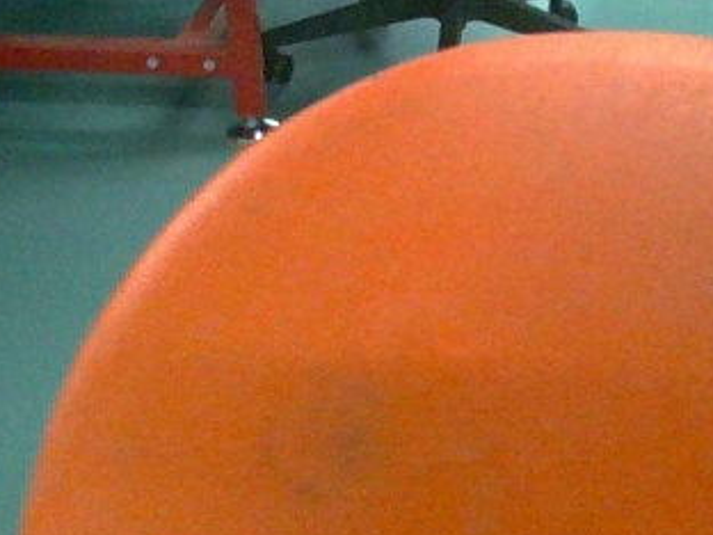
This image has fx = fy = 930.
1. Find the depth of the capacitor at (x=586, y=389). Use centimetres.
Estimated at 7.1 cm.
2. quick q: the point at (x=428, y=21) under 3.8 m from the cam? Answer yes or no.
Yes.
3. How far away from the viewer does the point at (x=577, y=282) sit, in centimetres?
Roughly 7.6 cm from the viewpoint.
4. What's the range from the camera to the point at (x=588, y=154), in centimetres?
It's roughly 8.3 cm from the lens.
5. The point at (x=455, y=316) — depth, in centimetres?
7.6 cm from the camera.
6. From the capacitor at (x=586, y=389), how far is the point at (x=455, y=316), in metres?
Estimated: 0.012 m.
